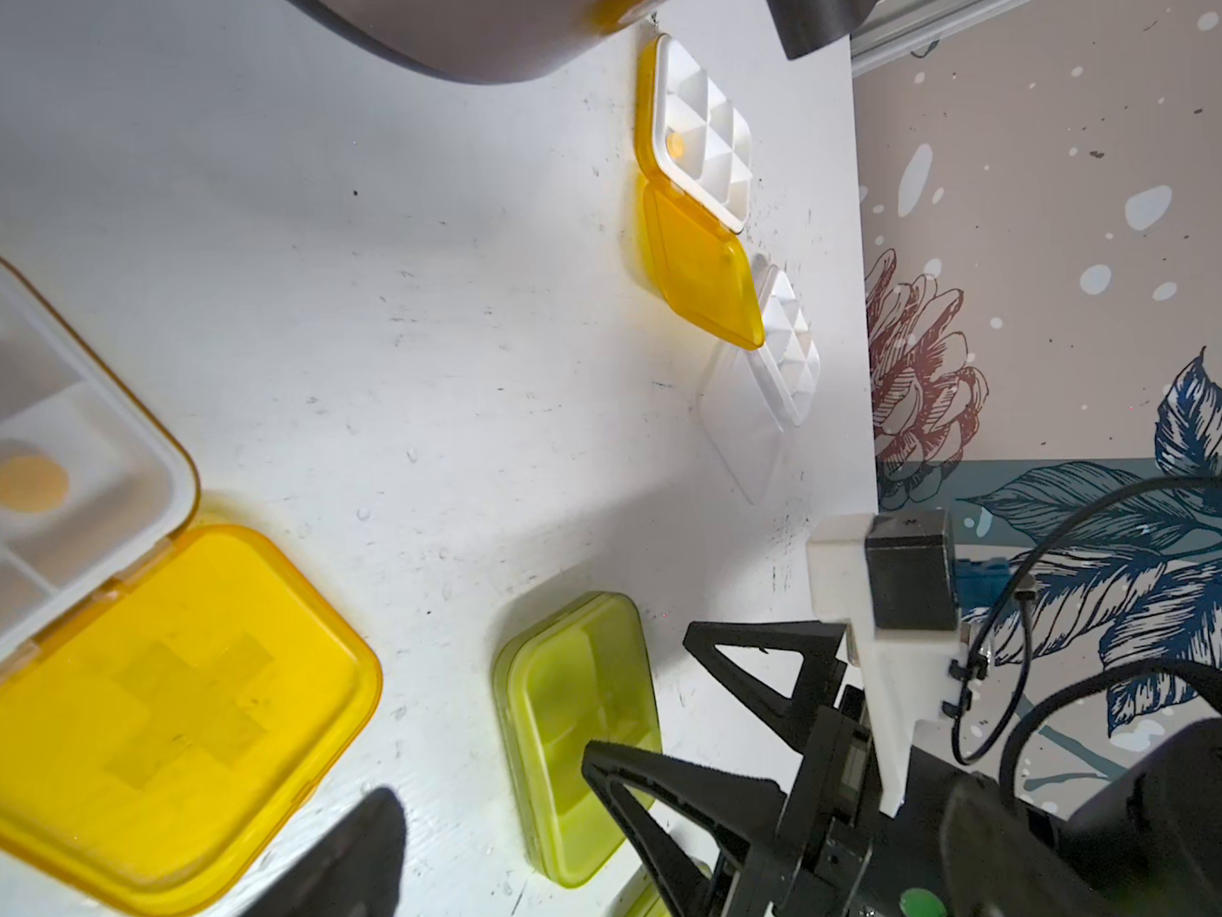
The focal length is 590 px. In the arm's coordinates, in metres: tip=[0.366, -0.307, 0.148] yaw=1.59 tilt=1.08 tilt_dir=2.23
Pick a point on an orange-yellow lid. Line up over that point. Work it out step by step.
Orange-yellow lid: pixel (137, 759)
Where the gripper would land: (299, 694)
Error right in the picture: about -0.035 m
Error up in the picture: about -0.007 m
Picture right, in the arm's axes = (cos(yaw), sin(yaw)) = (cos(1.59), sin(1.59)) = (-0.019, 1.000)
Picture up, in the arm's axes = (-sin(yaw), cos(yaw)) = (-1.000, -0.019)
Move = error right * picture right + error up * picture up = -0.035 * (-0.019, 1.000) + (-0.007) * (-1.000, -0.019) = (0.008, -0.035) m
New position = tip + move = (0.366, -0.307) + (0.008, -0.035) = (0.374, -0.342) m
Distance to move = sqrt(0.008^2 + (-0.035)^2) = 0.036 m
Lined up before moving (within 0.02 m)? 0.036 >= 0.02, so no
